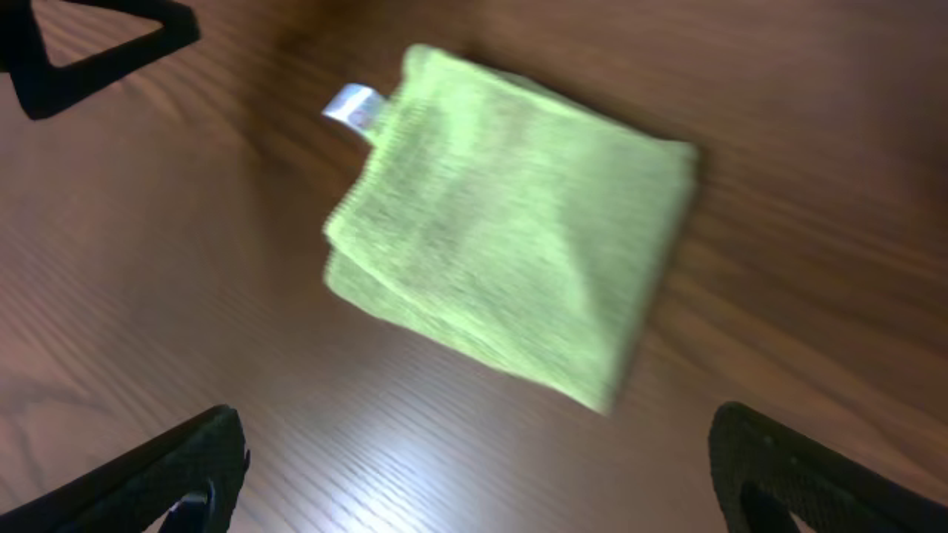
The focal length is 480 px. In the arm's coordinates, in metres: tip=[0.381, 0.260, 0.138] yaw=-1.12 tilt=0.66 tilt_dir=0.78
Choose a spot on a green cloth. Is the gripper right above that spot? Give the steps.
Green cloth: at (505, 219)
Where the gripper would land: (543, 392)
Gap right in the picture ≈ -0.013 m
Gap up in the picture ≈ 0.079 m
Picture right, in the arm's axes = (cos(yaw), sin(yaw)) = (cos(-1.12), sin(-1.12)) = (0.436, -0.900)
Picture up, in the arm's axes = (-sin(yaw), cos(yaw)) = (0.900, 0.436)
Move = gap right × picture right + gap up × picture up = -0.013 × (0.436, -0.900) + 0.079 × (0.900, 0.436) = (0.065, 0.046) m
New position = tip + move = (0.381, 0.260) + (0.065, 0.046) = (0.446, 0.306) m
Length of the move = √(0.065² + 0.046²) = 0.080 m
Lined up (within 0.02 m)? 0.080 ≥ 0.02, so no
